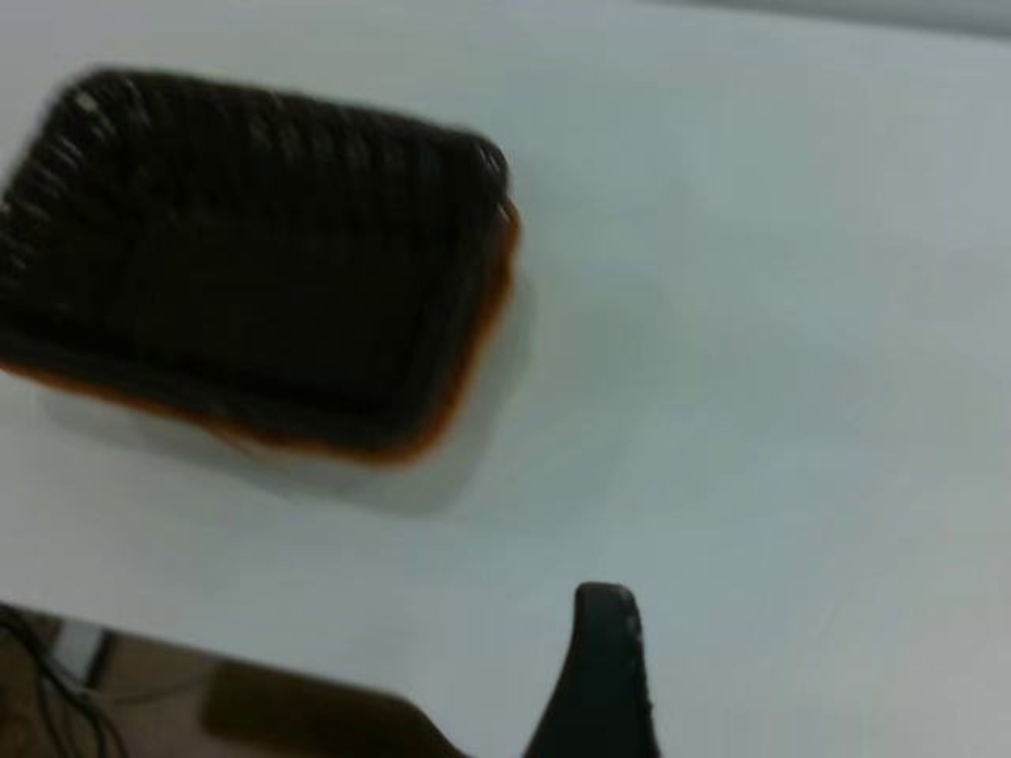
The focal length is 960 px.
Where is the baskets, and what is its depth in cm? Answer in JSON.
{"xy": [255, 269], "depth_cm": 65.4}
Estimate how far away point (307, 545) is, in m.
0.587
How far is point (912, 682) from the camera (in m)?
0.526
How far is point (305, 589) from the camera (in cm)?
57.6
